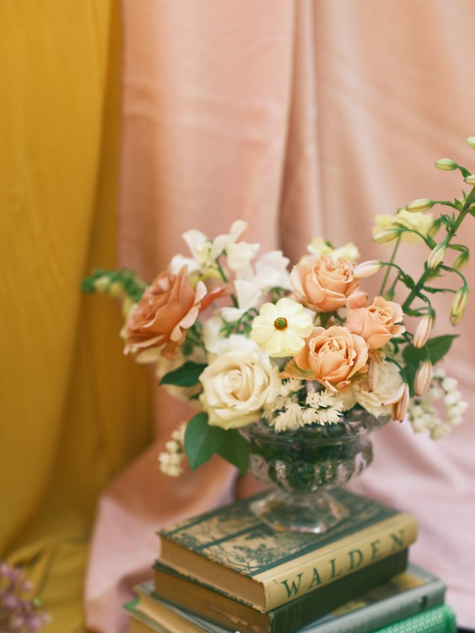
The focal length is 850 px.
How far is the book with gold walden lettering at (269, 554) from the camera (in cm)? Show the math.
Endpoints: (160, 561), (416, 522)
Physical size ≈ 30.9 cm
Apparent size = √((416 - 160)² + (561 - 522)²) = 259 px
Depth = focal length × physical size / apparent size = 850 × 30.9 / 259 = 101.4 cm
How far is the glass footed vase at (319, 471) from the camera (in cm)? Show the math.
Endpoints: (240, 430), (374, 429)
Physical size ≈ 15.9 cm
Apparent size = √((374 - 240)² + (430 - 429)²) = 134 px
Depth = focal length × physical size / apparent size = 850 × 15.9 / 134 = 100.9 cm
